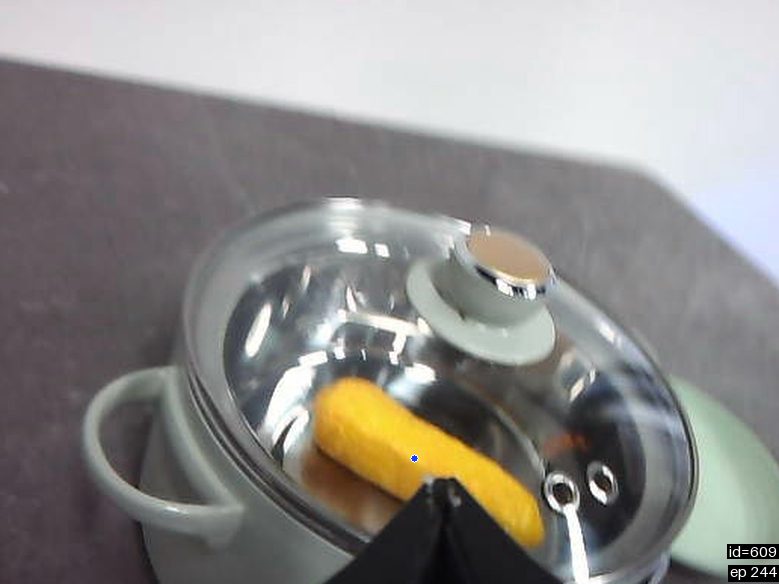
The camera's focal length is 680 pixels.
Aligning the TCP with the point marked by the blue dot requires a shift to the left.
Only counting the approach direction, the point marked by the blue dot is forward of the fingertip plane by 19 cm.
